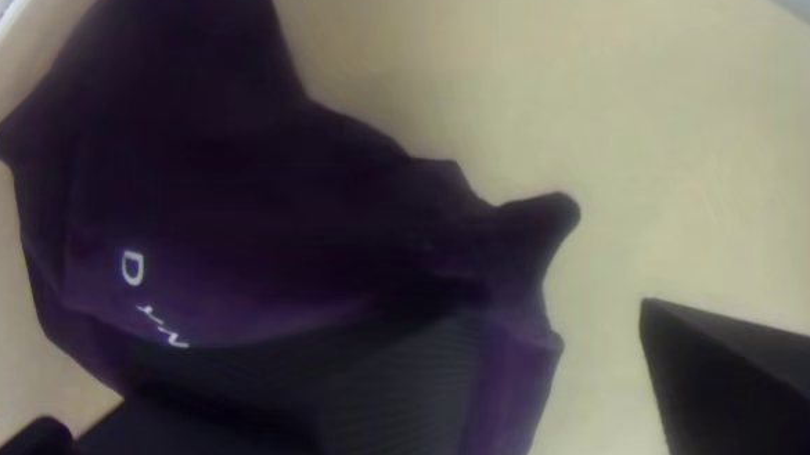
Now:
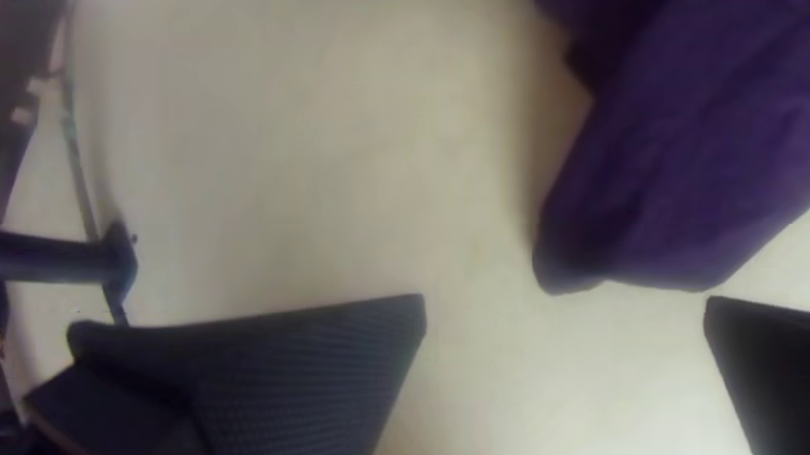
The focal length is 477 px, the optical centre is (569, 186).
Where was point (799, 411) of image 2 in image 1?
on the gripper
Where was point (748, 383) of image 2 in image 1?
on the gripper
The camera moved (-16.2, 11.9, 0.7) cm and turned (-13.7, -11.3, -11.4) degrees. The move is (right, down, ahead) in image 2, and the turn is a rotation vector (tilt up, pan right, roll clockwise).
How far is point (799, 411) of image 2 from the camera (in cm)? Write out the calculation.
Same point in image 1: it moves with the camera, so can't triangulate
Depth ≈ 6.9 cm
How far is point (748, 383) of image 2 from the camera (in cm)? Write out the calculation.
Same point in image 1: it moves with the camera, so can't triangulate
Depth ≈ 8.8 cm
